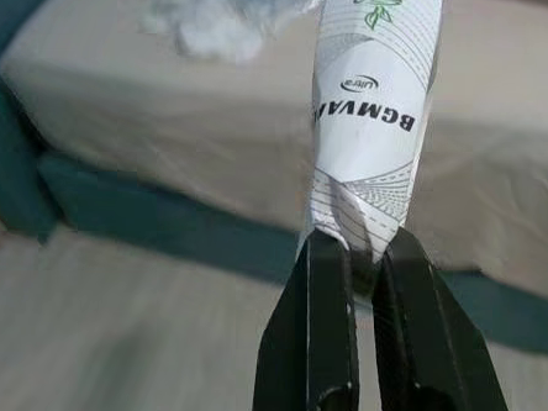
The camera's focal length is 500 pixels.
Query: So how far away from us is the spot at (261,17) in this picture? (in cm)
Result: 65.5 cm
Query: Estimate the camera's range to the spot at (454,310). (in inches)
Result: 3.0 in
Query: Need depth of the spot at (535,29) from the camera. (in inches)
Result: 22.3 in
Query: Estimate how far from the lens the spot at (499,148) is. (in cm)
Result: 49.1 cm
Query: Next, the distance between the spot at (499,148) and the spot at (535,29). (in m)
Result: 0.189 m
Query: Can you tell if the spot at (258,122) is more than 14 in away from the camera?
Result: yep
